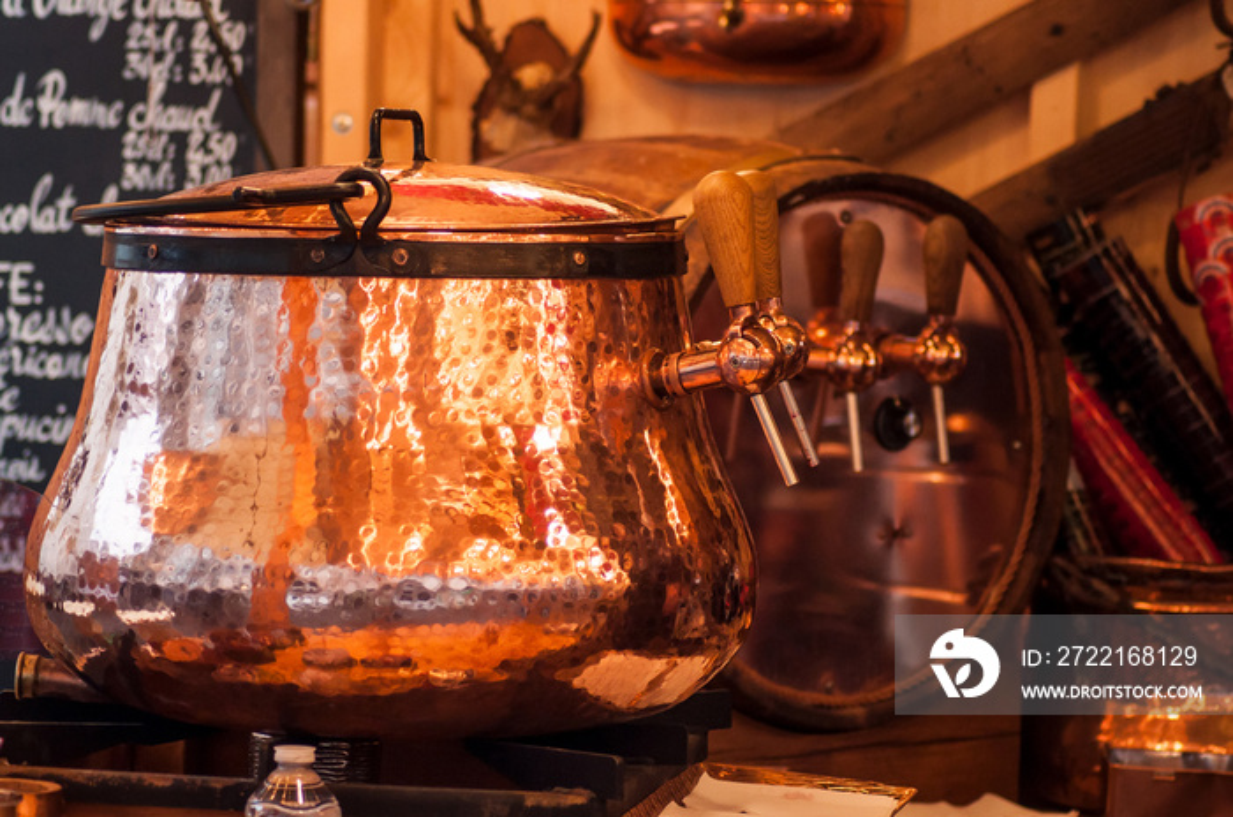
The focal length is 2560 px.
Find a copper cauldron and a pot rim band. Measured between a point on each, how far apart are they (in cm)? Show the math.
Copper cauldron: pixel (391, 460), depth ≈ 190.6 cm
Pot rim band: pixel (393, 259), depth ≈ 192.1 cm
Gap across the image ≈ 15.0 cm
Depth gap = 192.1 − 190.6 = 1.5 cm
Distance = √(gap across the image² + depth gap²) = √(15.0² + 1.5²) = 15.1 cm
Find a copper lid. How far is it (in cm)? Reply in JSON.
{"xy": [390, 226], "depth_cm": 192.6}
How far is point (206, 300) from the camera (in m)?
1.95
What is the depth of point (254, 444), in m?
1.92
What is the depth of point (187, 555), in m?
1.91
